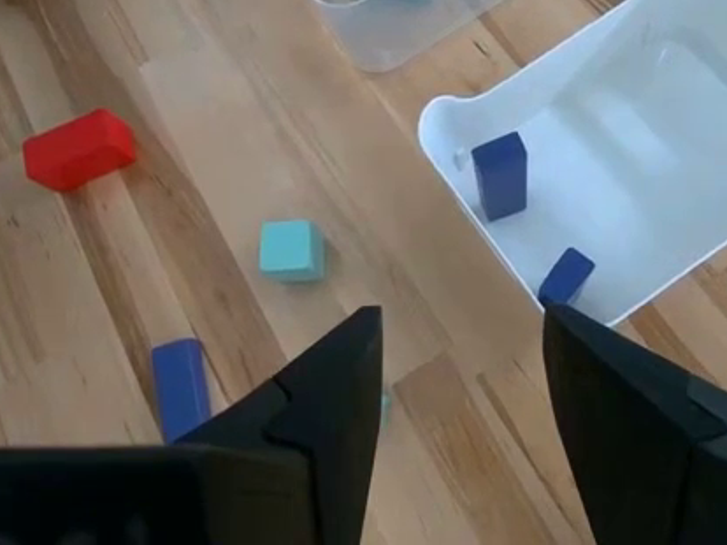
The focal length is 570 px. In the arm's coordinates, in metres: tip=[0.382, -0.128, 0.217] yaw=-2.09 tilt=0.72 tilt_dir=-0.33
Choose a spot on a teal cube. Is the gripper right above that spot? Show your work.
Teal cube: pixel (290, 255)
Where the gripper would land: (503, 400)
Offset right in the picture ≈ -0.115 m
Offset up in the picture ≈ 0.079 m
Picture right, in the arm's axes = (cos(yaw), sin(yaw)) = (cos(-2.09), sin(-2.09)) = (-0.496, -0.868)
Picture up, in the arm's axes = (-sin(yaw), cos(yaw)) = (0.868, -0.496)
Move = offset right × picture right + offset up × picture up = -0.115 × (-0.496, -0.868) + 0.079 × (0.868, -0.496) = (0.126, 0.061) m
Target = tip + move = (0.382, -0.128) + (0.126, 0.061) = (0.508, -0.067) m
Length of the move = √(0.126² + 0.061²) = 0.140 m
Lined up (within 0.02 m)? 0.140 ≥ 0.02, so no
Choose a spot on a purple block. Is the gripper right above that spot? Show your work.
Purple block: pixel (501, 155)
Where the gripper would land: (503, 400)
Offset right in the picture ≈ 0.007 m
Offset up in the picture ≈ 0.108 m
Picture right, in the arm's axes = (cos(yaw), sin(yaw)) = (cos(-2.09), sin(-2.09)) = (-0.496, -0.868)
Picture up, in the arm's axes = (-sin(yaw), cos(yaw)) = (0.868, -0.496)
Move = offset right × picture right + offset up × picture up = 0.007 × (-0.496, -0.868) + 0.108 × (0.868, -0.496) = (0.090, -0.060) m
Target = tip + move = (0.382, -0.128) + (0.090, -0.060) = (0.472, -0.188) m
Length of the move = √(0.090² + (-0.060)²) = 0.108 m
Lined up (within 0.02 m)? 0.108 ≥ 0.02, so no
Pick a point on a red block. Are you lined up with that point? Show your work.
Red block: pixel (86, 148)
Where the gripper would land: (503, 400)
Offset right in the picture ≈ -0.261 m
Offset up in the picture ≈ 0.158 m
Picture right, in the arm's axes = (cos(yaw), sin(yaw)) = (cos(-2.09), sin(-2.09)) = (-0.496, -0.868)
Picture up, in the arm's axes = (-sin(yaw), cos(yaw)) = (0.868, -0.496)
Move = offset right × picture right + offset up × picture up = -0.261 × (-0.496, -0.868) + 0.158 × (0.868, -0.496) = (0.267, 0.148) m
Target = tip + move = (0.382, -0.128) + (0.267, 0.148) = (0.649, 0.020) m
Length of the move = √(0.267² + 0.148²) = 0.305 m
Lined up (within 0.02 m)? 0.305 ≥ 0.02, so no
